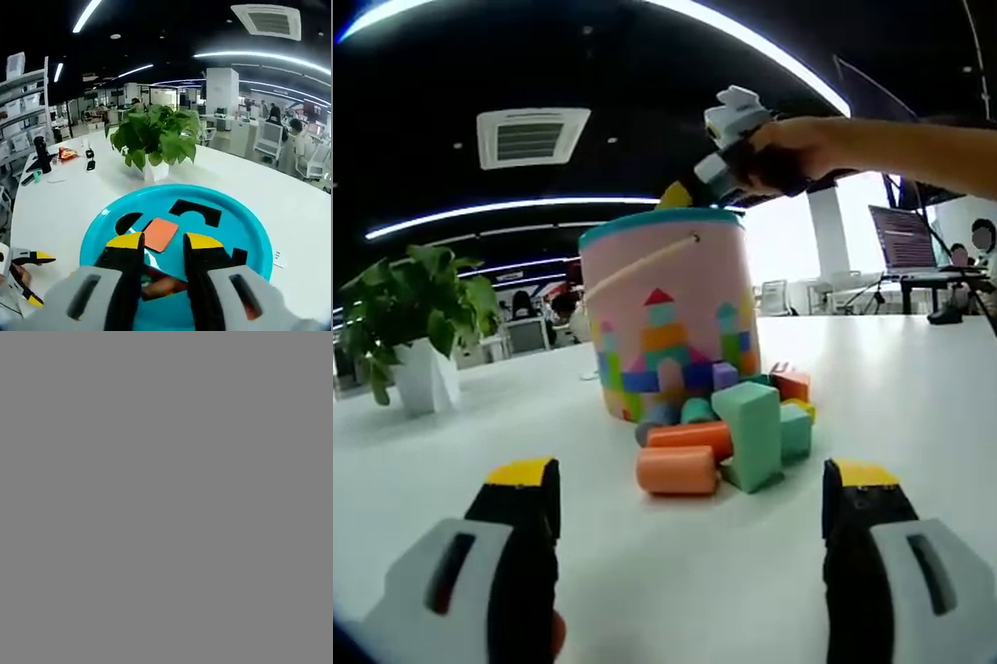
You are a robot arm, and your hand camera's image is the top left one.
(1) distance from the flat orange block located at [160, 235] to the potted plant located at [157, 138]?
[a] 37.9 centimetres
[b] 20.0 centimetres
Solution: [a]
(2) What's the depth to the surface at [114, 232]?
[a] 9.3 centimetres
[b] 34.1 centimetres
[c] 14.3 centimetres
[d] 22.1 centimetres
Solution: [c]
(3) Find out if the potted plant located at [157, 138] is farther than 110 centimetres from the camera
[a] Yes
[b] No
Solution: [b]
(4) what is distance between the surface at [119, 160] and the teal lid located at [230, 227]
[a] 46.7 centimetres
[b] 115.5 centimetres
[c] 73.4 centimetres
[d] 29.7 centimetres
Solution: [c]
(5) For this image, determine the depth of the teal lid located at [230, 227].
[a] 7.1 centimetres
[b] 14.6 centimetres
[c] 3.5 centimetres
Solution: [b]
